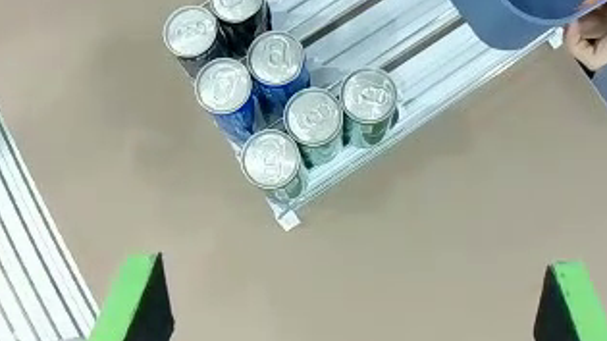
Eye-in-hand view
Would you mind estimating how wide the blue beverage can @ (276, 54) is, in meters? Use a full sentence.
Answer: The true width of the blue beverage can @ (276, 54) is 0.046 meters.
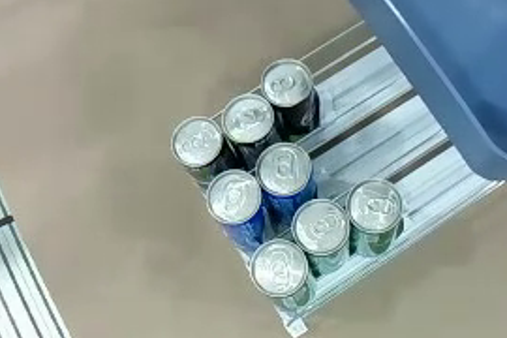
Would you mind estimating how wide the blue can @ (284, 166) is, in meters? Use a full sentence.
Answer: The true width of the blue can @ (284, 166) is 0.045 meters.
